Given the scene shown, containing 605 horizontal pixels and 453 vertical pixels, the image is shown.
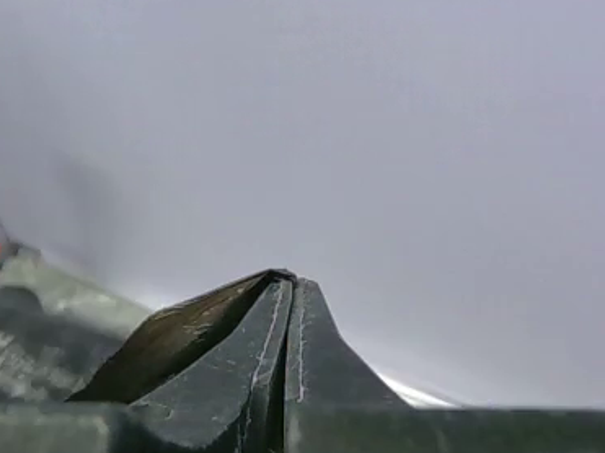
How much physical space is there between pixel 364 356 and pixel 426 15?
43.1 centimetres

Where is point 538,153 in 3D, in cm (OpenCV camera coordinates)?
(17.7, -5.4, 47.3)

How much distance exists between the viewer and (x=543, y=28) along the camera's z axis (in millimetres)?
414

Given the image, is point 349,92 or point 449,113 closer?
point 449,113

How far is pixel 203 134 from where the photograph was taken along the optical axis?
65.4 cm

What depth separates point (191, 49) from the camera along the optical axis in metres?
0.59

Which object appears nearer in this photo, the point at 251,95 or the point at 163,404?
the point at 163,404

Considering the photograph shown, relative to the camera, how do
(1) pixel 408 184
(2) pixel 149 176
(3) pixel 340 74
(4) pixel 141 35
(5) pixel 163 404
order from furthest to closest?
1. (2) pixel 149 176
2. (4) pixel 141 35
3. (1) pixel 408 184
4. (3) pixel 340 74
5. (5) pixel 163 404

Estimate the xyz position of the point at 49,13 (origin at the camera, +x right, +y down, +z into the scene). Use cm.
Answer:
(-25.8, -21.8, 65.3)

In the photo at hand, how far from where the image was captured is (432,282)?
0.62 metres

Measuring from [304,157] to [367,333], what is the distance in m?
0.24

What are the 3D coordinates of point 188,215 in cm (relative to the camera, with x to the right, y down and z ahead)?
(-13.3, -1.3, 75.4)

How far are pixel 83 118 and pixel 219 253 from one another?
220mm

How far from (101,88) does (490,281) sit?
44.5 cm

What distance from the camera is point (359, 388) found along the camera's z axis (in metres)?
0.08

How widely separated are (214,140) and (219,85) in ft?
0.23

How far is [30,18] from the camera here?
2.202ft

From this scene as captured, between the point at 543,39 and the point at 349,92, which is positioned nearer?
the point at 543,39

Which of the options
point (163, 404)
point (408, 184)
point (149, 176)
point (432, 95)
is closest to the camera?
point (163, 404)

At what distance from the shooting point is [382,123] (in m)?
0.53

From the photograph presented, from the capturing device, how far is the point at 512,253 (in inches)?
21.46

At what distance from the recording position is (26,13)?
2.192ft

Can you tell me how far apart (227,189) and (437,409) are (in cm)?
66.2
